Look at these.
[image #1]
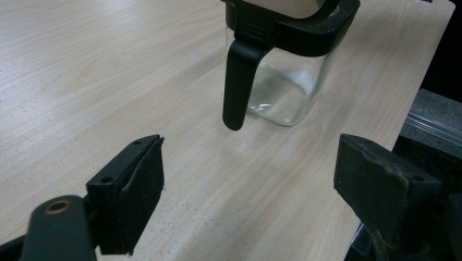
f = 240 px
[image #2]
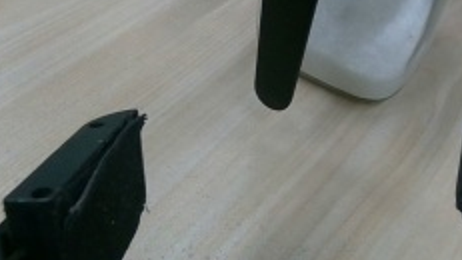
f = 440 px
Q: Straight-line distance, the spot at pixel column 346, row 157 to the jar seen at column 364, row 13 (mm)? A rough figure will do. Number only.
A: 57
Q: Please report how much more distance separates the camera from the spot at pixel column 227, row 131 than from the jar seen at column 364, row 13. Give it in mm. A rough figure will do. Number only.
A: 27
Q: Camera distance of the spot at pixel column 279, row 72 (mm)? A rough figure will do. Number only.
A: 150
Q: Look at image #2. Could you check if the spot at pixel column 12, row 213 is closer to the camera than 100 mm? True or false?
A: true
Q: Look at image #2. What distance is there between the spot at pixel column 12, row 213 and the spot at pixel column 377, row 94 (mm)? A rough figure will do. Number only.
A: 152
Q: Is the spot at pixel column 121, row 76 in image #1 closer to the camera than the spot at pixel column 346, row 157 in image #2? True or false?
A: false
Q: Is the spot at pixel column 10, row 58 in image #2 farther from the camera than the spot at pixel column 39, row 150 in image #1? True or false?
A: true
